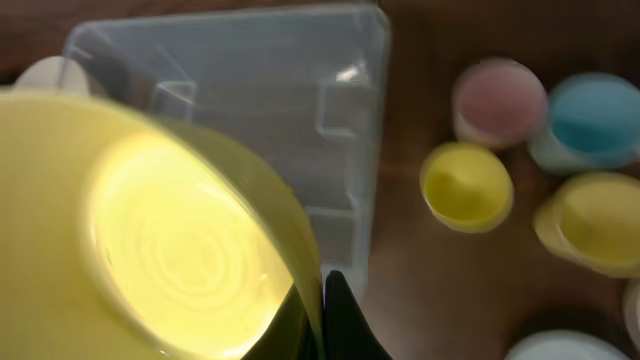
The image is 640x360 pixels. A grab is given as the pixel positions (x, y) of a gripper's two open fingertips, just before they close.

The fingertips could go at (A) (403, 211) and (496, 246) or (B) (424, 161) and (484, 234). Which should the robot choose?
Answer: B

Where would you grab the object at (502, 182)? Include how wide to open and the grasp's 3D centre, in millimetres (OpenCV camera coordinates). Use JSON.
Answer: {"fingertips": [[414, 183], [507, 216]], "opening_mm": 90, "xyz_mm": [140, 21, 319]}

